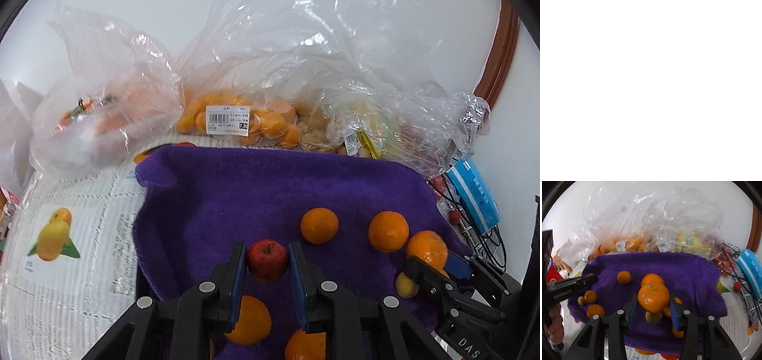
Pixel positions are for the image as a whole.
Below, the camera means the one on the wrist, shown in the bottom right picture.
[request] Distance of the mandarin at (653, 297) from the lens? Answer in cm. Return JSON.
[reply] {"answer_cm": 9.5}
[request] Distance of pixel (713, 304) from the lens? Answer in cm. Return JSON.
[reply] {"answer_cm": 10.3}
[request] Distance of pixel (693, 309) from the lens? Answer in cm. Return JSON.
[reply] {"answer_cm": 13.1}
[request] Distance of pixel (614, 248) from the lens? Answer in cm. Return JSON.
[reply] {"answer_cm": 31.2}
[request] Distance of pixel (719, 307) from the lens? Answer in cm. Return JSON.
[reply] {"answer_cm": 9.2}
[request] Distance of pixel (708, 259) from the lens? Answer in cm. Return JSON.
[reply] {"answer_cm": 18.1}
